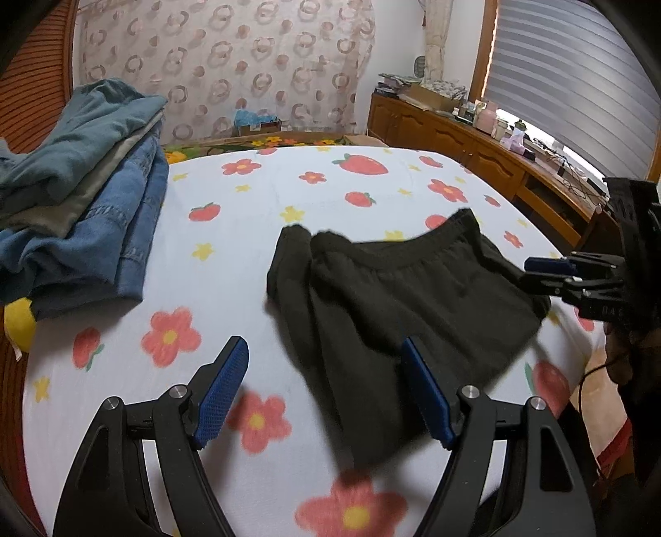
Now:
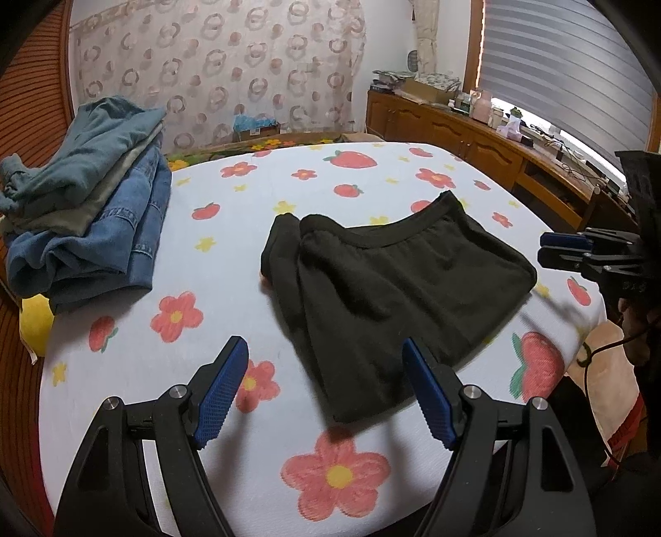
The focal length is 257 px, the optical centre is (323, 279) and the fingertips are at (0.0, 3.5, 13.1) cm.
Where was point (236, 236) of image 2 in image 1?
[238, 243]
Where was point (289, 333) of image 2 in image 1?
[299, 365]
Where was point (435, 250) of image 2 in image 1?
[452, 275]
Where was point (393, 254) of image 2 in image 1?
[410, 278]
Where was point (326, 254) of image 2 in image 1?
[340, 281]
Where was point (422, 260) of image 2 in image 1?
[439, 285]
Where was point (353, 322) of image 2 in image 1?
[372, 358]
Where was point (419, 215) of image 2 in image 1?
[435, 233]
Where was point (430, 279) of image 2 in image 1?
[446, 305]
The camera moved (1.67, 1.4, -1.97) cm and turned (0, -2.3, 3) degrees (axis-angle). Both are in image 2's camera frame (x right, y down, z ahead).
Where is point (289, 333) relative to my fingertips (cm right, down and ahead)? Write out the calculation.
Match in image 1: (299, 365)
Lens distortion: small
Corrected for the turn = (299, 365) rotated by (0, 2.3, -3) degrees = (314, 366)
Disparity in y = 366 - 333 = 33 px
Pixels from centre = 366 - 279 = 87 px
Depth = (focal length * move down - pixels from centre * move ahead) / disparity = (257 * 1.4 - 87 * (-1.97)) / 33 = (359.8 - (-171.39)) / 33 = 531.19 / 33 = 16.1 cm
Right of the camera = (x - centre x) * depth / focal length = (289 - 323) * 16.1 / 257 = -2.1 cm
Down from the camera = (y - centre y) * depth / focal length = (333 - 279) * 16.1 / 257 = 3.4 cm
Offset = (right, down, depth) - fingertips = (-2.1, 3.4, 16.1) - (0.0, 3.5, 13.1) = (-2.1, -0.1, 3.0) cm
Between the fingers? no
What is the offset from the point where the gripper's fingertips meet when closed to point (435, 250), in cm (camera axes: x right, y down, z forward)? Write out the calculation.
Match in image 1: (452, 275)
Lens distortion: too large to triangulate
Depth: about 19.1 cm
Right of the camera: about 8.9 cm
Down from the camera: about -2.4 cm
Offset = (right, down, depth) - fingertips = (8.9, -2.4, 19.1) - (0.0, 3.5, 13.1) = (8.9, -5.9, 6.0) cm
Between the fingers? no
